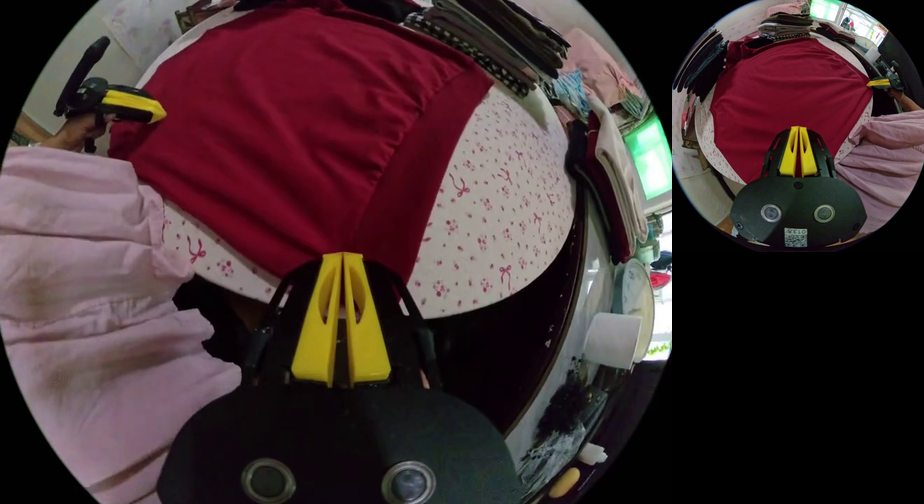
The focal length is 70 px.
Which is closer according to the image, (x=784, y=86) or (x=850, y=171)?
(x=850, y=171)

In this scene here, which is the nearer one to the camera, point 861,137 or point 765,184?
point 765,184

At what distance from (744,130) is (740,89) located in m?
0.14

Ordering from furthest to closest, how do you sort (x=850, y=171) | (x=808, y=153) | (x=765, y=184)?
(x=850, y=171)
(x=808, y=153)
(x=765, y=184)

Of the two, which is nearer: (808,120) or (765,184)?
(765,184)

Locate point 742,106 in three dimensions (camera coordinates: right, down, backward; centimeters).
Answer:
(-15.5, -5.7, -16.2)

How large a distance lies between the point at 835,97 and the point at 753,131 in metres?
0.23

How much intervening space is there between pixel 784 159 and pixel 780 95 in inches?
6.13

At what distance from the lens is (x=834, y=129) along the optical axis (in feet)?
0.55

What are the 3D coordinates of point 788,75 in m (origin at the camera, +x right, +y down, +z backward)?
(-0.030, -0.154, -0.183)

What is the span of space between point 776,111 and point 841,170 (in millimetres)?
209

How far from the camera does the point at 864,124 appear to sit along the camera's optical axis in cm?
16.6

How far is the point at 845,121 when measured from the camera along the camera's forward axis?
0.560 ft

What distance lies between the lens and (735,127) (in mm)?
153

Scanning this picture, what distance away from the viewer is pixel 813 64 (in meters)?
0.20

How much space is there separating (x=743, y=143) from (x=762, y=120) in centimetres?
7.9

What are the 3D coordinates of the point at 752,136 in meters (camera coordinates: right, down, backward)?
(-0.109, 0.019, -0.153)

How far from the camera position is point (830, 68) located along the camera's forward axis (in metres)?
0.20

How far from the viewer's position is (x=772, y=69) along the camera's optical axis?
18.6cm

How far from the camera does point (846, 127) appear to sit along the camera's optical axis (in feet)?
0.55

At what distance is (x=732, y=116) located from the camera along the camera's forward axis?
0.16 metres

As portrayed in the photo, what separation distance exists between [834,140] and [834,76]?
200 millimetres

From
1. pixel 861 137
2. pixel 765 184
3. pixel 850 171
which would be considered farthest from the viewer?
pixel 861 137
